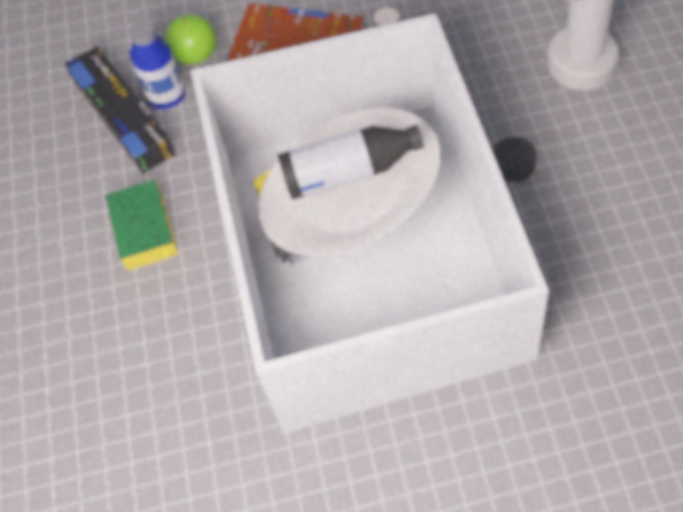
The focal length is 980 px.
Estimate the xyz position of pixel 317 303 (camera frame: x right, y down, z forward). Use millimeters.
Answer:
(-27, 57, 1197)

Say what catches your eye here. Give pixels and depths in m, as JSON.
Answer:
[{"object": "bottle", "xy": [345, 158], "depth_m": 1.101}, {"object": "sponge", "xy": [142, 224], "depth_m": 1.242}, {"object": "cap", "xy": [514, 158], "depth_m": 1.250}]

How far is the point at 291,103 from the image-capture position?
1.258 m

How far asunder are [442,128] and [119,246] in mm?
439

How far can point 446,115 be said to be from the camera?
125.4 cm

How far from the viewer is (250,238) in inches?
49.30

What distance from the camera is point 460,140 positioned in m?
1.200

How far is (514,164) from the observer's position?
49.02 inches

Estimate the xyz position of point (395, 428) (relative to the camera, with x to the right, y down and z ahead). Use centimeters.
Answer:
(6.2, 19.3, 111.1)

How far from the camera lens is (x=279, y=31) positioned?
4.630ft

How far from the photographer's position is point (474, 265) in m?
1.200

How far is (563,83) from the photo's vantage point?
52.07 inches
